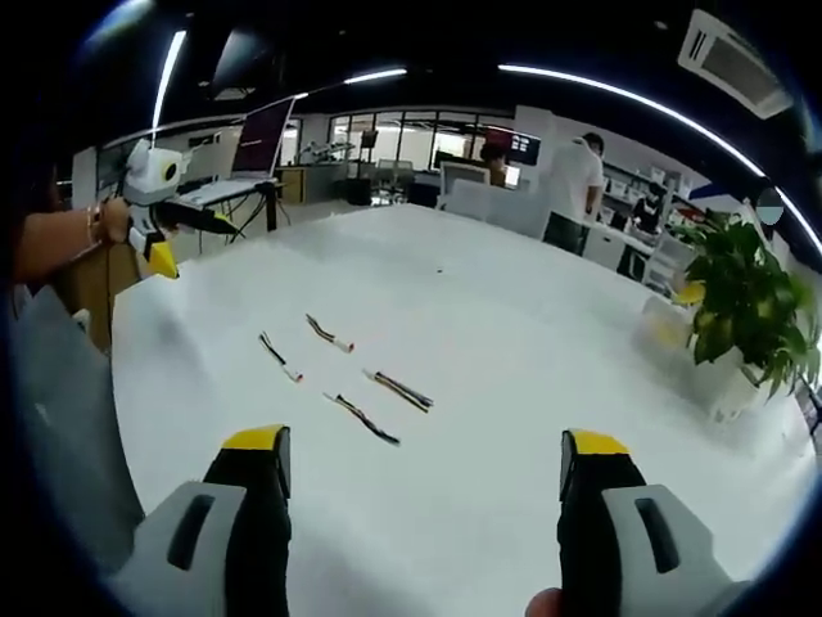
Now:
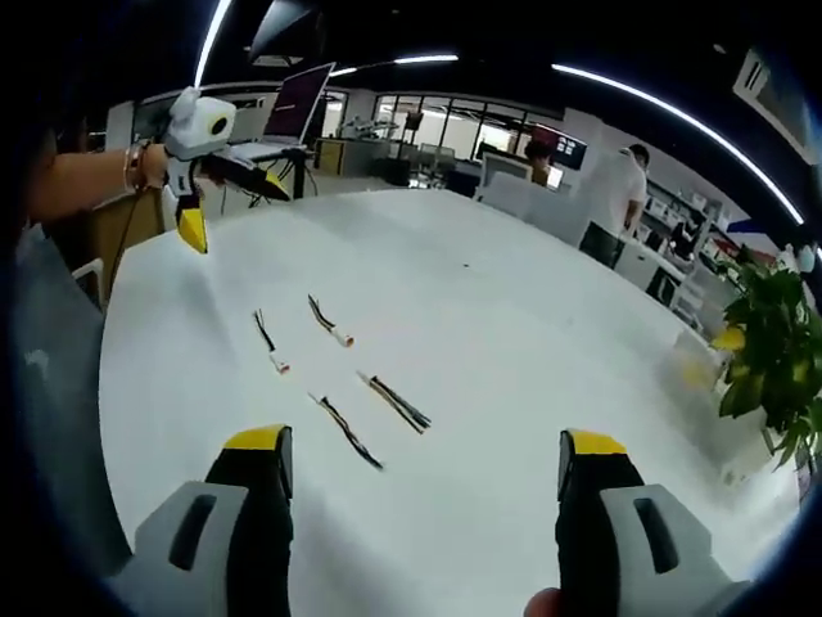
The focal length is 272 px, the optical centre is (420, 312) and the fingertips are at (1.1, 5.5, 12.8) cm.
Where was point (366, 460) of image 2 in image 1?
[382, 439]
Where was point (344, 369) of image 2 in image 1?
[350, 370]
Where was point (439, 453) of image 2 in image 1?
[445, 425]
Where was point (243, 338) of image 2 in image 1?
[253, 358]
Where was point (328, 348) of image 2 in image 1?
[332, 356]
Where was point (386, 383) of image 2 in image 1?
[388, 377]
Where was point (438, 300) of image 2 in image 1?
[421, 303]
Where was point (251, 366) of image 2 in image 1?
[265, 380]
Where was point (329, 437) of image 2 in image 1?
[346, 425]
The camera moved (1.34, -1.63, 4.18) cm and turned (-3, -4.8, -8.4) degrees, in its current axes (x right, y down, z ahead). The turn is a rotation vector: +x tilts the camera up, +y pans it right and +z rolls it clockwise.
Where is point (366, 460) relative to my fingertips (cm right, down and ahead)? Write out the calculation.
In image 1: (382, 439)
Lens distortion: too large to triangulate
Depth ≈ 18.0 cm
Right of the camera ≈ -4.1 cm
Down from the camera ≈ 11.2 cm
Offset = (right, down, depth) - fingertips = (-4.1, 11.2, 18.0) - (1.1, 5.5, 12.8) = (-5.2, 5.7, 5.2) cm
Would closing now pinch that exact spot? no
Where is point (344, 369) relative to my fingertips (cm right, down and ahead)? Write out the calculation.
In image 1: (350, 370)
Lens distortion: small
With the camera's turn undone = (350, 370) rotated by (3, 4.8, 8.4) degrees = (368, 345)
Disparity in x = 368 - 344 = 24 px
Pixels from centre = 368 - 420 = -52 px
Depth = (focal length × move right - pixels from centre × move ahead) / disparity = (272 × 1.34 - (-52) × 4.18) / 24 = (364.48 - (-217.36)) / 24 = 581.84 / 24 = 24.2 cm
Right of the camera ≈ -7.0 cm
Down from the camera ≈ 5.3 cm
Offset = (right, down, depth) - fingertips = (-7.0, 5.3, 24.2) - (1.1, 5.5, 12.8) = (-8.1, -0.2, 11.4) cm
Would closing now pinch that exact spot? no
